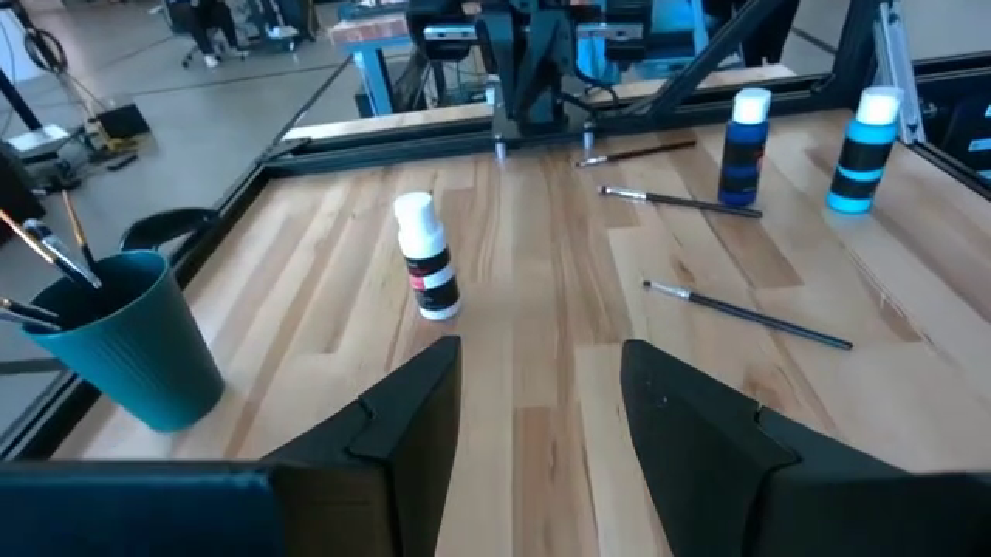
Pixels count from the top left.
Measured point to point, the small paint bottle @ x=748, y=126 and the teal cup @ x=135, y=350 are four hundred seventy-eight millimetres apart.
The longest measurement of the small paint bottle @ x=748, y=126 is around one hundred one millimetres.
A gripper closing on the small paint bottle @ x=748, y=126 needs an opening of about thirty-two millimetres.
